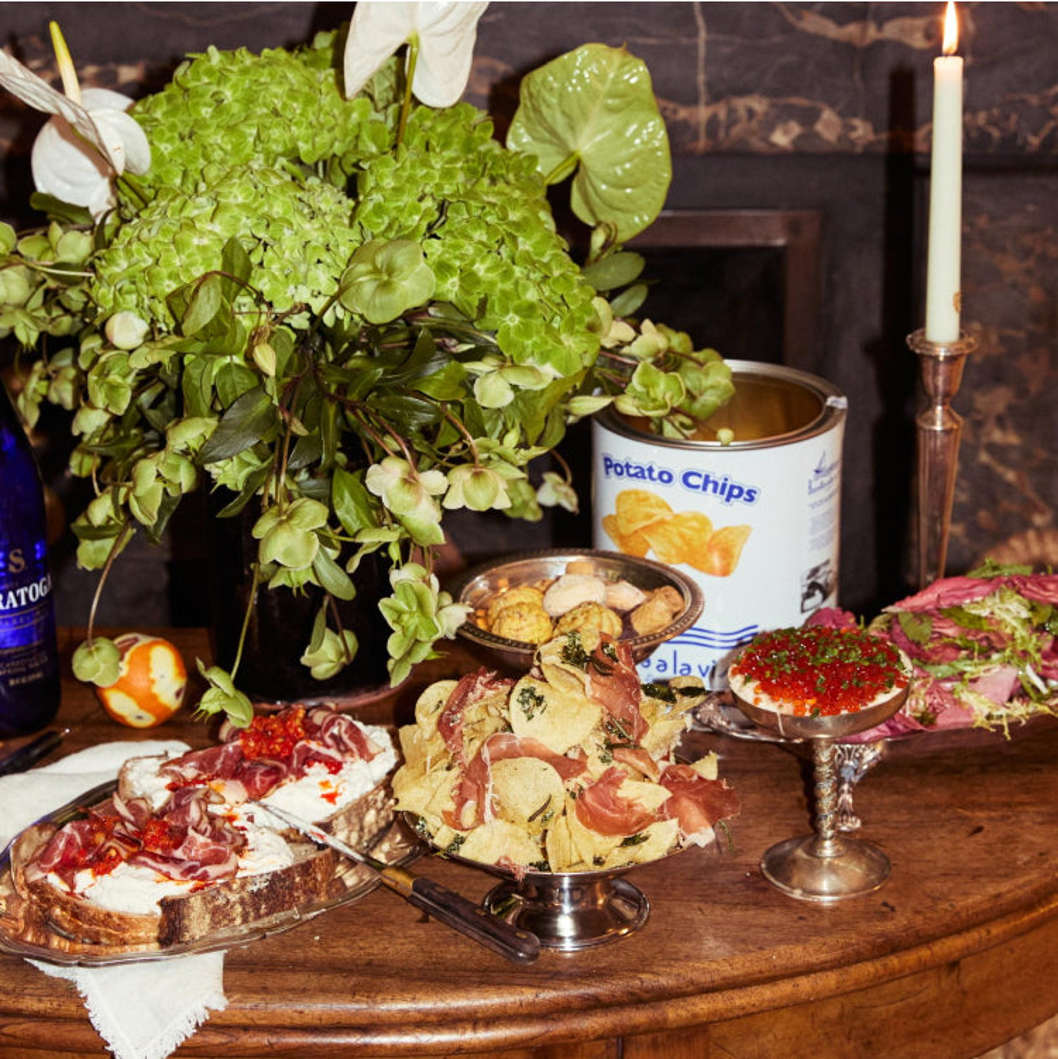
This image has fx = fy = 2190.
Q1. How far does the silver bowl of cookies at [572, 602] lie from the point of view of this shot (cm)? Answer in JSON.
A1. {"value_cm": 168}

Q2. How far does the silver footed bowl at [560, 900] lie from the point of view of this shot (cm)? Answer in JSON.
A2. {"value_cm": 150}

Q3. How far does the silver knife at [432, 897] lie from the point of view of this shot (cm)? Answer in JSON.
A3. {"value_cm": 150}

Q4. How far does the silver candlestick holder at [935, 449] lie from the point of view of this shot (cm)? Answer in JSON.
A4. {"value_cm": 180}

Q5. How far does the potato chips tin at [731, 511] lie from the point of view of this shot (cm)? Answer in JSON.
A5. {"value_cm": 169}

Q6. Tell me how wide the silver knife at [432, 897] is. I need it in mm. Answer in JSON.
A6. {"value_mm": 21}

